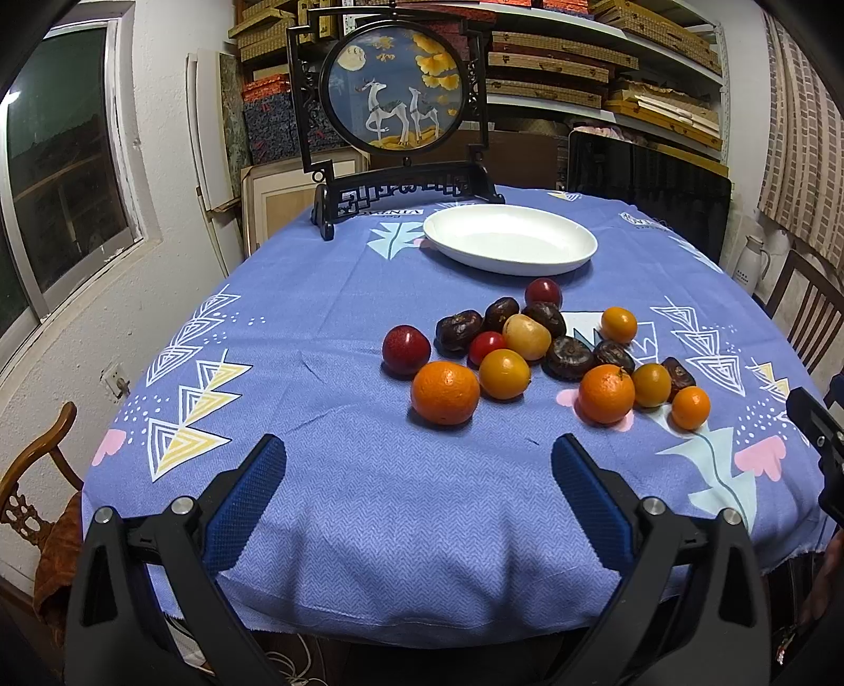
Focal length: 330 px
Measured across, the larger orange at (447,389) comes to 4.4 cm.
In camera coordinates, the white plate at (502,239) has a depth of 47.7 cm.
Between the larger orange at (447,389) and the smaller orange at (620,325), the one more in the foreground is the larger orange.
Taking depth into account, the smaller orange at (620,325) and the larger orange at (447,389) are 19.5 cm apart.
